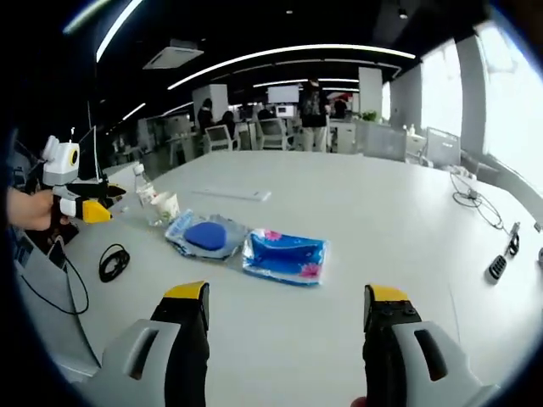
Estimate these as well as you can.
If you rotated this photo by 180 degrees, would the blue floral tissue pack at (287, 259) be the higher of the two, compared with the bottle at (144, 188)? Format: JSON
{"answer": "yes"}
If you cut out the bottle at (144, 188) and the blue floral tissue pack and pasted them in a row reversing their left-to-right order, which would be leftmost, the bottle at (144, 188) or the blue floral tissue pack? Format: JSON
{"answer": "the blue floral tissue pack"}
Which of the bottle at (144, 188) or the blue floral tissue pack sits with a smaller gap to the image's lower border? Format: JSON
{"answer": "the blue floral tissue pack"}
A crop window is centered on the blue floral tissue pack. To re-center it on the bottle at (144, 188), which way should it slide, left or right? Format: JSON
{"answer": "left"}
